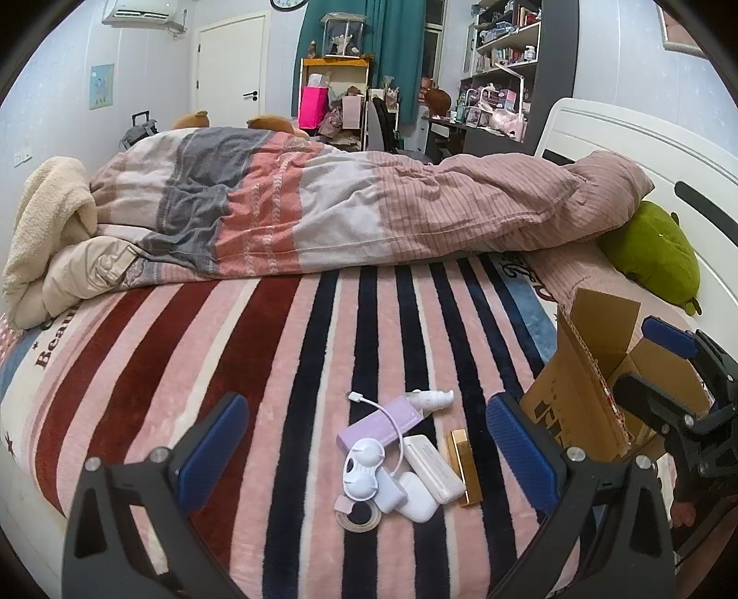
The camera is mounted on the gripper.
the gold bar at column 466, row 468 z distance from camera:
0.246 metres
the rumpled duvet at column 351, row 207 distance from viewpoint:
0.484 metres
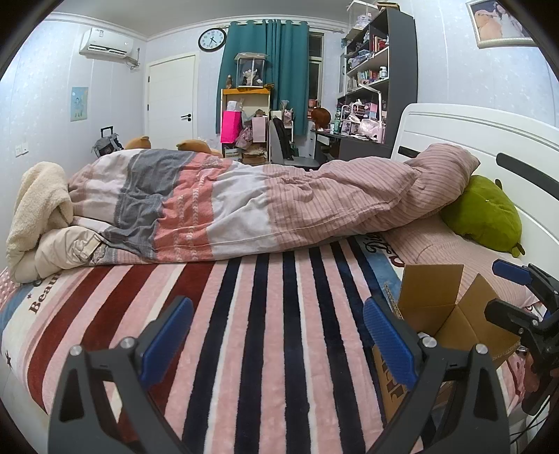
the rumpled quilt at column 245, row 199 z distance from camera:
0.546 metres
the box at column 433, row 297 distance from viewpoint:
0.259 metres
